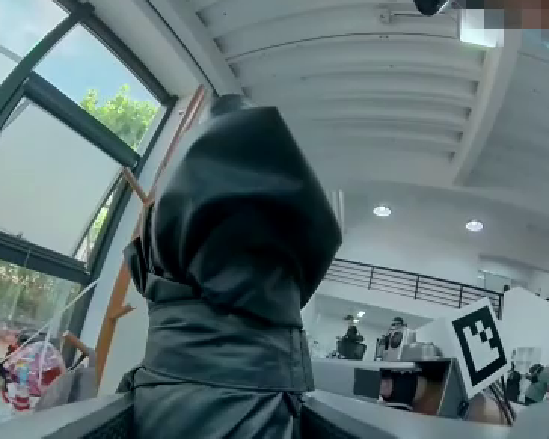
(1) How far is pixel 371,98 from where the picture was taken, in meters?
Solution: 1.802 m
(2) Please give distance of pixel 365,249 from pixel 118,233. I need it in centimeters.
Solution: 792.4 cm
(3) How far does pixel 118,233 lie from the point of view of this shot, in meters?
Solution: 1.191 m
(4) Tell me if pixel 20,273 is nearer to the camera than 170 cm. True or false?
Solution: true
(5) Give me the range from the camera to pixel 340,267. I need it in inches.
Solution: 322.3 in
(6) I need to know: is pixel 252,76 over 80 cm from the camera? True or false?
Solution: true
